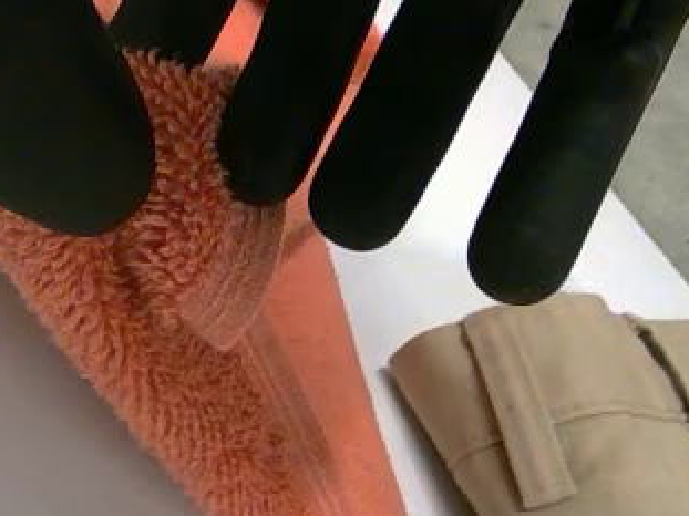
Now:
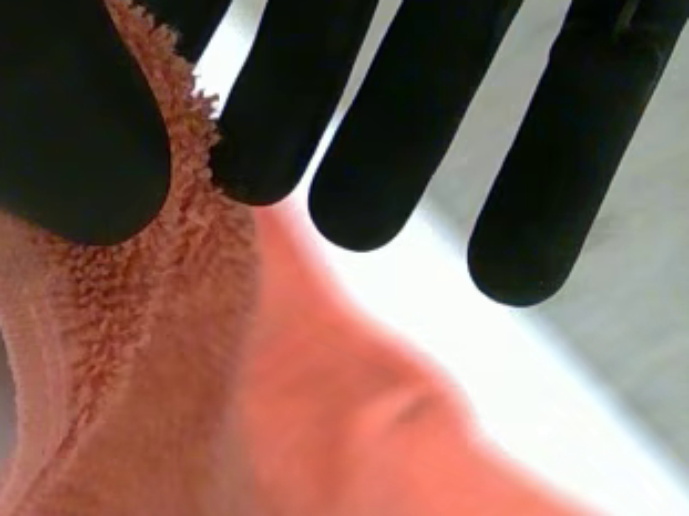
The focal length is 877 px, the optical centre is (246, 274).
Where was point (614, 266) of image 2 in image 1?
out of view
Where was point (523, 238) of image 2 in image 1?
on the gripper
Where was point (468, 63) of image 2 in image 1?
on the gripper
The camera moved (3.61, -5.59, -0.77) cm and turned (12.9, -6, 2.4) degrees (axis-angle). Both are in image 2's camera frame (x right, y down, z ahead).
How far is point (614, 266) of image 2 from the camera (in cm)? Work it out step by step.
Match in image 1: out of view, so can't triangulate
Depth ≈ 55.9 cm
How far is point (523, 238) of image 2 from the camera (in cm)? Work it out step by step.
Match in image 1: it moves with the camera, so can't triangulate
Depth ≈ 12.0 cm
